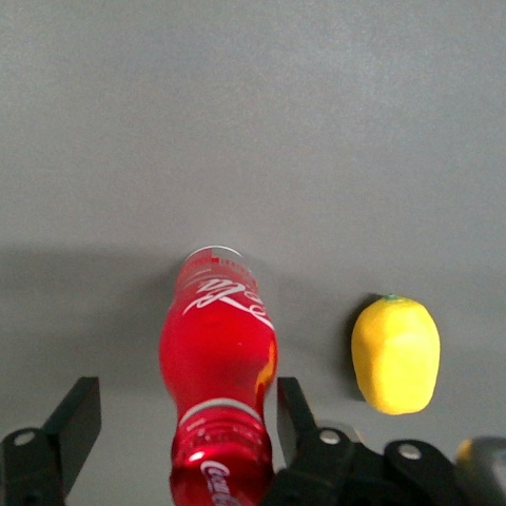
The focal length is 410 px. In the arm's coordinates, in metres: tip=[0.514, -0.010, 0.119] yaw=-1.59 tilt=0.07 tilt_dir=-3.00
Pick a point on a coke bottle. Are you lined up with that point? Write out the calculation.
Coke bottle: pixel (218, 359)
Going straight down, the gripper lands at: (182, 392)
Error right in the image ≈ 0.014 m
Error up in the image ≈ 0.017 m
Image right, in the arm's axes = (cos(yaw), sin(yaw)) = (cos(-1.59), sin(-1.59)) = (-0.019, -1.000)
Image up, in the arm's axes = (-sin(yaw), cos(yaw)) = (1.000, -0.019)
Move = error right × image right + error up × image up = 0.014 × (-0.019, -1.000) + 0.017 × (1.000, -0.019) = (0.017, -0.014) m
Target = tip + move = (0.514, -0.010) + (0.017, -0.014) = (0.531, -0.024) m
Length of the move = √(0.017² + (-0.014)²) = 0.022 m
Lined up (within 0.02 m)? 0.022 ≥ 0.02, so no
